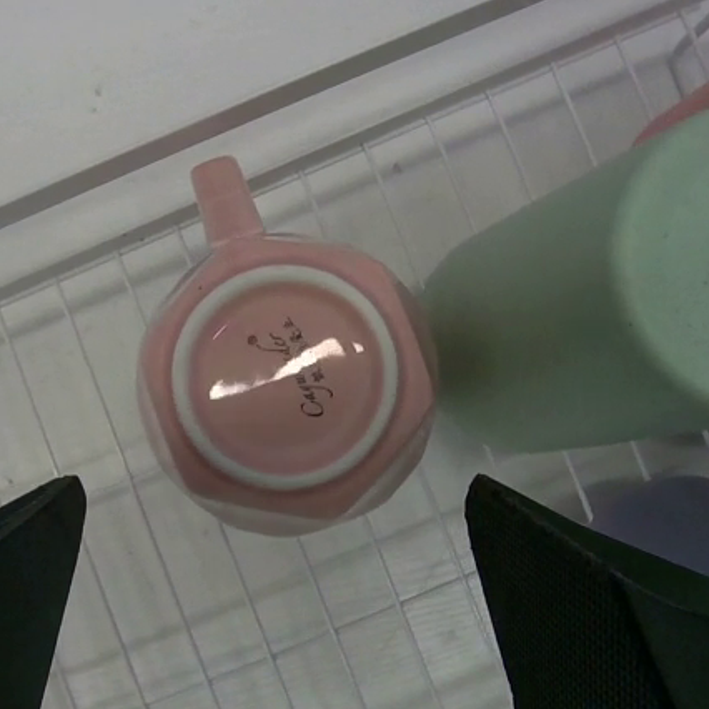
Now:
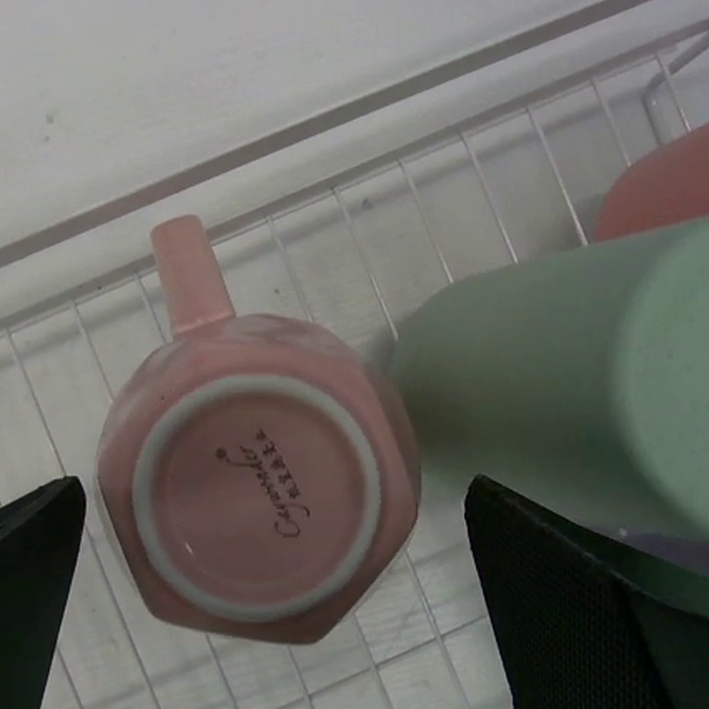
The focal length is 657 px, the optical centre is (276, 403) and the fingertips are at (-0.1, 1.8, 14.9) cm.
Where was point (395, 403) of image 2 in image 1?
[419, 322]
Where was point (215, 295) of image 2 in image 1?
[249, 217]
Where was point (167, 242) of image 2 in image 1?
[205, 179]
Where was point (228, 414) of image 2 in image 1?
[259, 303]
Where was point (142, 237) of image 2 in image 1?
[181, 186]
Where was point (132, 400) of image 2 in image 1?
[172, 298]
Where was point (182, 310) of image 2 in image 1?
[219, 229]
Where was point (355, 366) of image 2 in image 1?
[376, 265]
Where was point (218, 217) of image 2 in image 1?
[253, 170]
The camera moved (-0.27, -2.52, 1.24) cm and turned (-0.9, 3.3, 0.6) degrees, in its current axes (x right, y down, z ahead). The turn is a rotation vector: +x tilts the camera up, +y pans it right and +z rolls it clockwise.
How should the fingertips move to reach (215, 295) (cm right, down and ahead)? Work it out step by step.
Match in image 1: (249, 217)
Lens distortion: small
With the camera's turn undone = (249, 217) rotated by (0.9, -3.3, -0.6) degrees = (209, 205)
Parallax in y = 205 - 295 = -90 px
Pixels from centre = 205 - 403 = -198 px
Depth = (focal length · move down - pixels from centre · move ahead) / parallax = (657 · (-2.52) - (-198) · 1.24) / (-90) = (-1655.64 - (-245.52)) / (-90) = -1410.12 / (-90) = 15.7 cm
Right of the camera = (x - centre x) · depth / focal length = (215 - 276) · 15.7 / 657 = -1.5 cm
Down from the camera = (y - centre y) · depth / focal length = (295 - 403) · 15.7 / 657 = -2.6 cm
From the fingertips = (right, down, depth) - fingertips = (-1.5, -2.6, 15.7) - (-0.1, 1.8, 14.9) = (-1.4, -4.4, 0.8) cm
Between the fingers? no
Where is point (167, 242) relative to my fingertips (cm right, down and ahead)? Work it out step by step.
Match in image 1: (205, 179)
Lens distortion: small
With the camera's turn undone = (205, 179) rotated by (0.9, -3.3, -0.6) degrees = (163, 167)
Parallax in y = 167 - 242 = -75 px
Pixels from centre = 167 - 403 = -236 px
Depth = (focal length · move down - pixels from centre · move ahead) / parallax = (657 · (-2.52) - (-236) · 1.24) / (-75) = (-1655.64 - (-292.64)) / (-75) = -1363 / (-75) = 18.2 cm
Right of the camera = (x - centre x) · depth / focal length = (167 - 276) · 18.2 / 657 = -3.0 cm
Down from the camera = (y - centre y) · depth / focal length = (242 - 403) · 18.2 / 657 = -4.5 cm
From the fingertips = (right, down, depth) - fingertips = (-3.0, -4.5, 18.2) - (-0.1, 1.8, 14.9) = (-2.9, -6.3, 3.3) cm
Between the fingers? no
